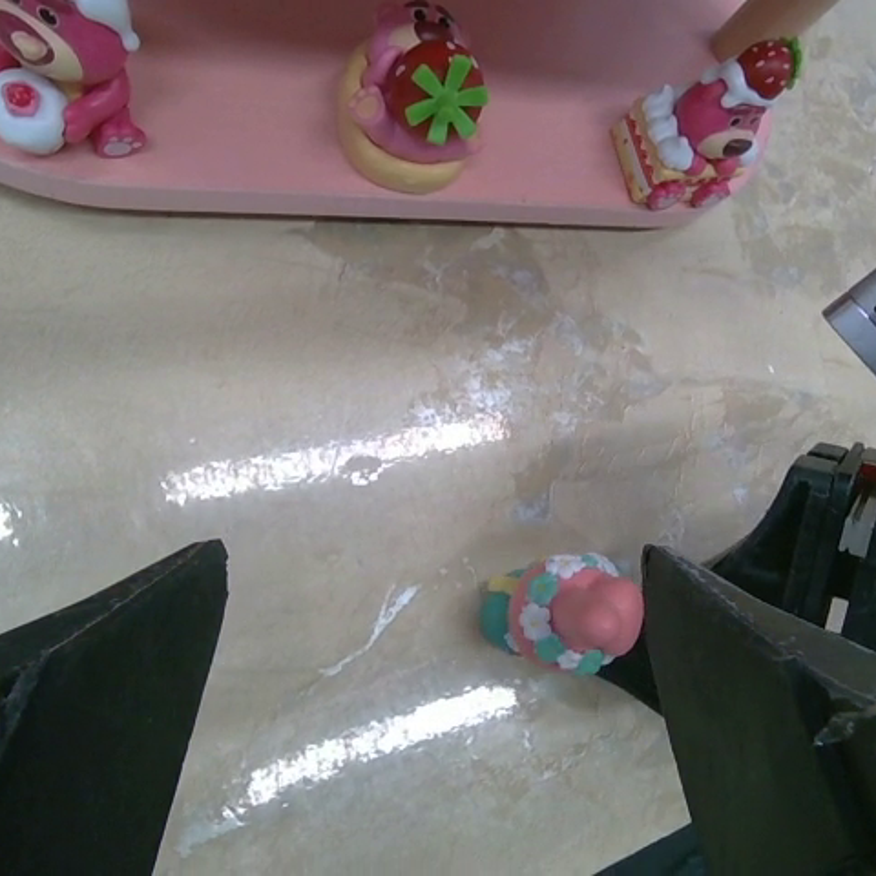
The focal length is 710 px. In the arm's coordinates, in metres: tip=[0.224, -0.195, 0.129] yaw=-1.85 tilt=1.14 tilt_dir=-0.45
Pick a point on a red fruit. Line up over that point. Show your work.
Red fruit: pixel (435, 90)
Spot straight below the gripper: (324, 593)
Gap right in the image ≈ 0.010 m
Gap up in the image ≈ 0.147 m
Image right, in the arm's axes = (cos(yaw), sin(yaw)) = (cos(-1.85), sin(-1.85)) = (-0.276, -0.961)
Image up, in the arm's axes = (-sin(yaw), cos(yaw)) = (0.961, -0.276)
Move = gap right × image right + gap up × image up = 0.010 × (-0.276, -0.961) + 0.147 × (0.961, -0.276) = (0.139, -0.050) m
Goal = tip + move = (0.224, -0.195) + (0.139, -0.050) = (0.363, -0.245) m
Distance to move = √(0.139² + (-0.050)²) = 0.148 m
Lined up already (within 0.02 m)? 0.148 ≥ 0.02, so no
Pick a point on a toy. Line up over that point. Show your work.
Toy: pixel (53, 83)
Spot straight below the gripper: (324, 593)
Gap right in the image ≈ -0.096 m
Gap up in the image ≈ 0.136 m
Image right, in the arm's axes = (cos(yaw), sin(yaw)) = (cos(-1.85), sin(-1.85)) = (-0.276, -0.961)
Image up, in the arm's axes = (-sin(yaw), cos(yaw)) = (0.961, -0.276)
Move = gap right × image right + gap up × image up = -0.096 × (-0.276, -0.961) + 0.136 × (0.961, -0.276) = (0.157, 0.055) m
Goal = tip + move = (0.224, -0.195) + (0.157, 0.055) = (0.381, -0.140) m
Distance to move = √(0.157² + 0.055²) = 0.166 m
Lined up already (within 0.02 m)? 0.166 ≥ 0.02, so no
